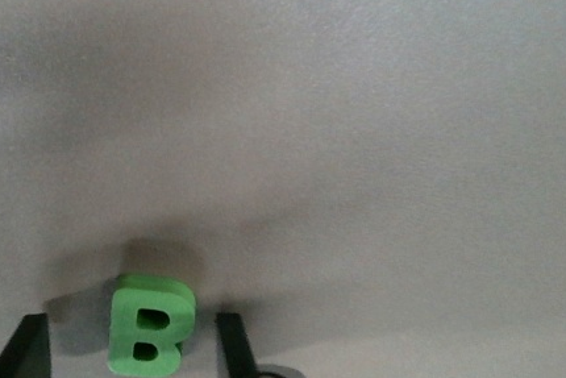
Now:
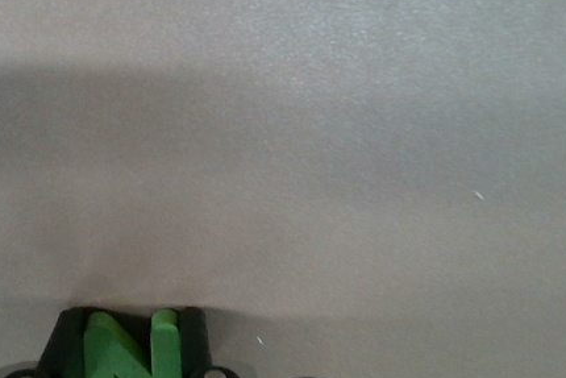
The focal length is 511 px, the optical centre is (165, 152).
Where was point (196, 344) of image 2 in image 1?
on the gripper
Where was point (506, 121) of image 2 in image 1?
[497, 358]
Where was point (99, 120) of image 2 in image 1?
out of view
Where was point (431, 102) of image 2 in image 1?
[421, 362]
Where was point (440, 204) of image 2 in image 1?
out of view
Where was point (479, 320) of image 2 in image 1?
out of view
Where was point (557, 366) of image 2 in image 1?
out of view
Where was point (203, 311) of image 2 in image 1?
on the gripper
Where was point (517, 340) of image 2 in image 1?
out of view
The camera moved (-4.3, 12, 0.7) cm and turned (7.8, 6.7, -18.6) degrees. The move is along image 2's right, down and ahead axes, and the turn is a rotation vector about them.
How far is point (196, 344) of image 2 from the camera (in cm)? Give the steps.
Same point in image 1: it moves with the camera, so can't triangulate
Depth by eye ≈ 13.4 cm
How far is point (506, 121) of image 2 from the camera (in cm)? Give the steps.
Same point in image 1: (497, 358)
Lens distortion: small
With the camera's turn undone = (497, 358) rotated by (-7.8, -6.7, 18.6) degrees = (347, 518)
Parallax in y = 518 - 121 = 397 px
Pixels from centre = 518 - 152 = 366 px
Depth = (focal length × move down - pixels from centre × move ahead) / parallax = (511 × 12 - 366 × 0.7) / 397 = (6132 - 256.2) / 397 = 5875.8 / 397 = 14.8 cm
